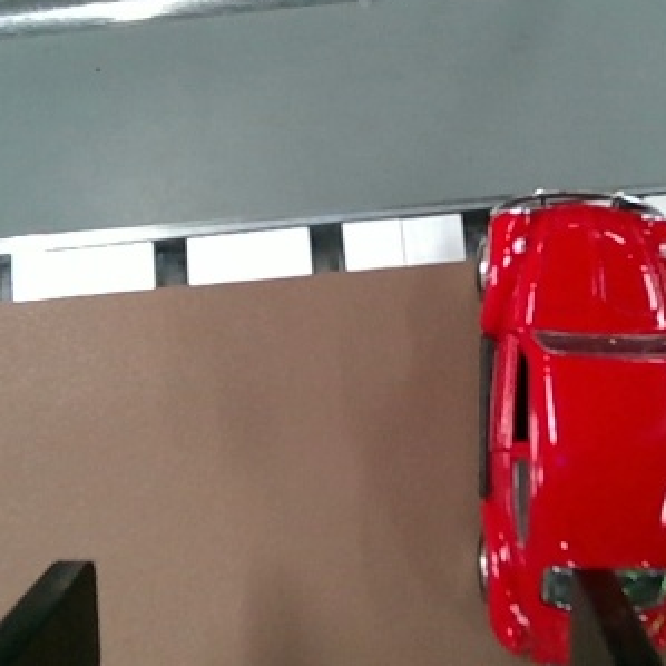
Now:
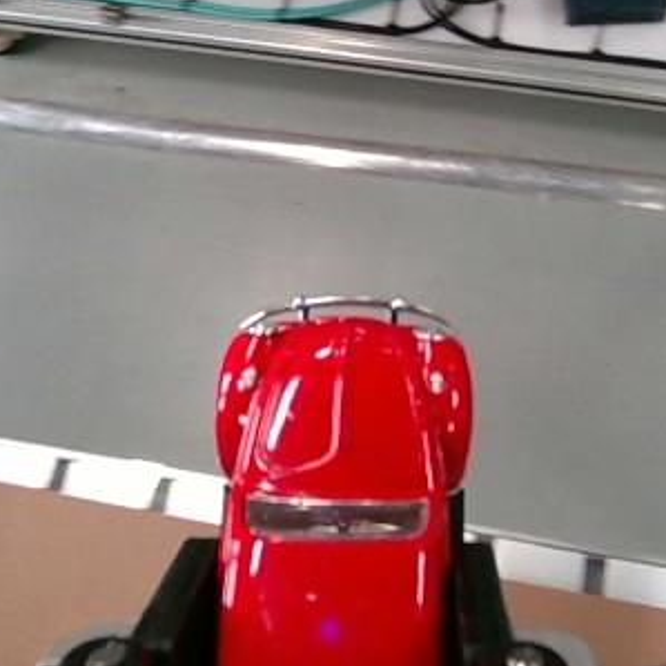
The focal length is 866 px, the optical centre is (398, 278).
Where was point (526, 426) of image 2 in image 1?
hidden
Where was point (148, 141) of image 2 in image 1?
out of view
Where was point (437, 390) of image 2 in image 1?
moved
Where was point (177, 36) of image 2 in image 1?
out of view
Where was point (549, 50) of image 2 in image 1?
out of view
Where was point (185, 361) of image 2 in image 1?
hidden
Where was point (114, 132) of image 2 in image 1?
out of view
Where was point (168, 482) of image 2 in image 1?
out of view
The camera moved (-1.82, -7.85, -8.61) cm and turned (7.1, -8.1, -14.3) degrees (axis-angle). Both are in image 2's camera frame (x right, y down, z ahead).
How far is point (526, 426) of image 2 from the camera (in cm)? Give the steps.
In image 1: hidden, so can't triangulate
Depth ≈ 105.9 cm
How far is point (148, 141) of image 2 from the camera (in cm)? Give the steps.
In image 1: out of view, so can't triangulate
Depth ≈ 121.5 cm
